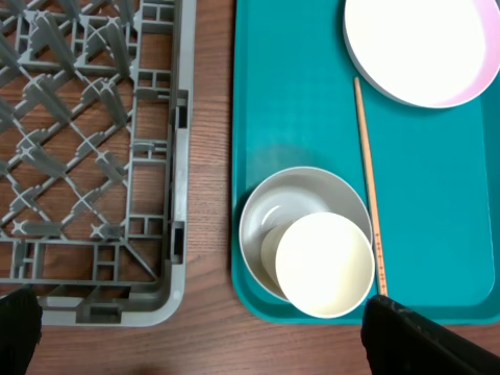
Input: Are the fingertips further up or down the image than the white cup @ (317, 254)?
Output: down
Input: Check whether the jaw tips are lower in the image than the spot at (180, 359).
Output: no
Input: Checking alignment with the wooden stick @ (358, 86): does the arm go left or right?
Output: right
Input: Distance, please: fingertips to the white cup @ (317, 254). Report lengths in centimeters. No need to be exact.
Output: 18 centimeters
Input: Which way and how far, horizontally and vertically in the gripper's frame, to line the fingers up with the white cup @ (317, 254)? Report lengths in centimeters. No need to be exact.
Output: right: 8 centimeters, then down: 8 centimeters
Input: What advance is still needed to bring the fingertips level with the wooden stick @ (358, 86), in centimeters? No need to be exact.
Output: 30 centimeters
